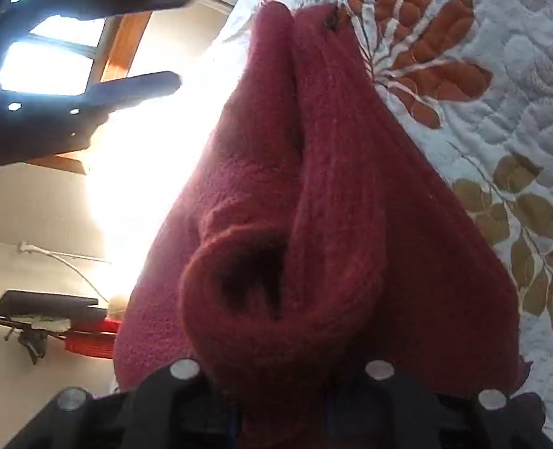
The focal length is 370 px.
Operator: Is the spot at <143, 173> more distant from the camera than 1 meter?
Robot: yes
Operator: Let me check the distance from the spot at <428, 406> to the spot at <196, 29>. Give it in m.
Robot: 1.96 meters
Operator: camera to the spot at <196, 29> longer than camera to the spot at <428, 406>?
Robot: yes
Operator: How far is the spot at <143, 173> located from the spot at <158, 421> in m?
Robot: 2.44 meters
